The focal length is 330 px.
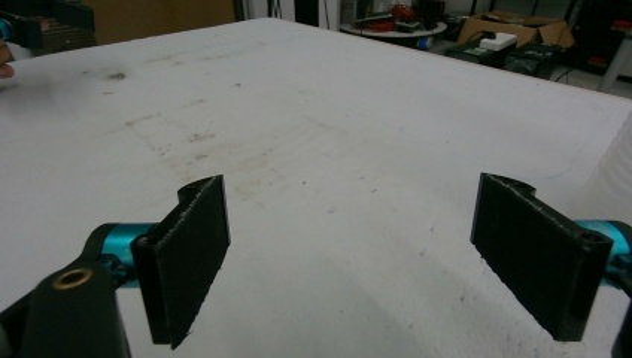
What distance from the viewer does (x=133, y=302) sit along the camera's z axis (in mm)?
131

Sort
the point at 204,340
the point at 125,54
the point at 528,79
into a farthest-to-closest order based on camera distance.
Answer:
1. the point at 125,54
2. the point at 528,79
3. the point at 204,340

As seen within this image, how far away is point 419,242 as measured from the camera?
0.167m

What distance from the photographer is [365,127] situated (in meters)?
0.268

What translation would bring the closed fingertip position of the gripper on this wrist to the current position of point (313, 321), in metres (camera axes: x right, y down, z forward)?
(-0.010, 0.053, 0.021)

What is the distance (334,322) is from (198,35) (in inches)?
21.62

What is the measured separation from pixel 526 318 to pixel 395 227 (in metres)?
0.069

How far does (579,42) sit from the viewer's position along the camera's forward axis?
6.975ft

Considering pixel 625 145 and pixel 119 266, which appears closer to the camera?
pixel 119 266

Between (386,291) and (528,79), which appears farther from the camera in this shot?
(528,79)

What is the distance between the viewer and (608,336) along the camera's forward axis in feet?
0.411

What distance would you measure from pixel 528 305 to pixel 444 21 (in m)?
3.154

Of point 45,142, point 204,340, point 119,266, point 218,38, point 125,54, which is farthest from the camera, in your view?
point 218,38

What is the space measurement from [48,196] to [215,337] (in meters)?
0.158

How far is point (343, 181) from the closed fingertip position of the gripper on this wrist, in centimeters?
9.8

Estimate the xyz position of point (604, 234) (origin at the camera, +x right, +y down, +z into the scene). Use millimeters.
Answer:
(57, 11, 64)

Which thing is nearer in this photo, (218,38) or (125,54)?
(125,54)

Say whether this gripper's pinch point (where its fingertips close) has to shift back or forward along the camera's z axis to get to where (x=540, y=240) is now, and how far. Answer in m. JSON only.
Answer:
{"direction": "back", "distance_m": 0.038}

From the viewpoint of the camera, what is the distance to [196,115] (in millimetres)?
293

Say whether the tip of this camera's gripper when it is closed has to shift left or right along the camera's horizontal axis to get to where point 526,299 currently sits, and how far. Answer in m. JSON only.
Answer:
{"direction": "right", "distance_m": 0.044}

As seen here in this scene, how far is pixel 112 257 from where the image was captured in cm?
6.9

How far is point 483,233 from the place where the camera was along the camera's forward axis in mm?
97

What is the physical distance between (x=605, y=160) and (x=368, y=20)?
10.030 ft

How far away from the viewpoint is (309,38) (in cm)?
51.2

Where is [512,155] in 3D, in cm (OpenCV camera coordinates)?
(14.0, -1.6, 23.0)

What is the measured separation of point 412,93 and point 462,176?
0.467ft

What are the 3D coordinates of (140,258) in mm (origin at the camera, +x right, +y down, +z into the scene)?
(-35, 16, 64)
